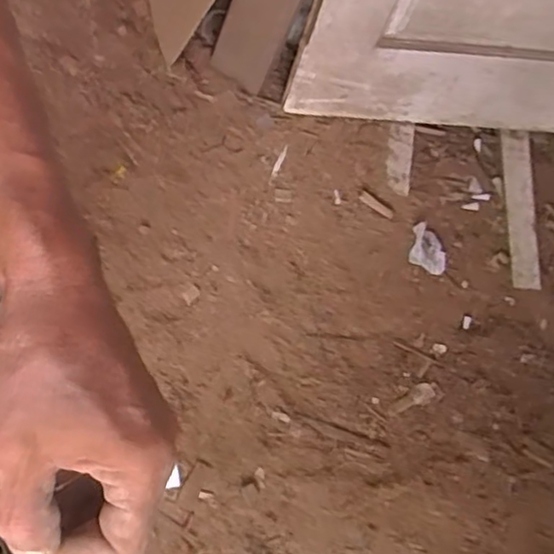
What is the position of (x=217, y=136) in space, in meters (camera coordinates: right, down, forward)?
(-0.137, -0.294, 1.370)

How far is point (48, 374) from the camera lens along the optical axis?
0.747 feet

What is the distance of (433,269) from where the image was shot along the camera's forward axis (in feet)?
4.512

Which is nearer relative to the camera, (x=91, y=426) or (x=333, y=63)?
(x=91, y=426)

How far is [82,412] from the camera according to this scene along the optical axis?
0.232 meters

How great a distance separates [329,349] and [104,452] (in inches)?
42.40

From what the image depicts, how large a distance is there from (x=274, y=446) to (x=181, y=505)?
212mm

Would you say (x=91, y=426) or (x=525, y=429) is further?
(x=525, y=429)

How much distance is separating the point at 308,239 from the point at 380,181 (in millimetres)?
199

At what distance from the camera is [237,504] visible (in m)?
1.165

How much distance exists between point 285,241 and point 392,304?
249 millimetres

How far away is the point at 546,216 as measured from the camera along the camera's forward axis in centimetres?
146.9

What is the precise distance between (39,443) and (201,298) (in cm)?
106.0

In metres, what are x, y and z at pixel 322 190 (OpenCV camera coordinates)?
(0.082, -0.176, 1.382)

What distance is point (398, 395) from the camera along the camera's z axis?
127.9 cm

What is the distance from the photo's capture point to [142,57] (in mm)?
1386

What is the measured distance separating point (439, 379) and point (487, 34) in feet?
2.092

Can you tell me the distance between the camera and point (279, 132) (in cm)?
140.2

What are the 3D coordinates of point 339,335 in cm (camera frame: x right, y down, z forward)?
(11.4, 12.2, 130.5)

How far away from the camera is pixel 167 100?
1.371 m
